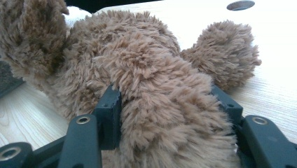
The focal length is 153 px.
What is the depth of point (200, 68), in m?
0.152
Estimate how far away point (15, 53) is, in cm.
11.6
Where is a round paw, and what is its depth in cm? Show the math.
Position in the image: (223, 52)
Edges: (204, 30), (251, 76)
Apparent span = sqrt((251 - 204)^2 + (76 - 30)^2) = 66 px
Actual span ≈ 6.8 cm
Distance from the camera = focal length * actual span / apparent span = 153 * 6.8 / 66 = 15.8 cm
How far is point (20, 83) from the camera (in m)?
0.357
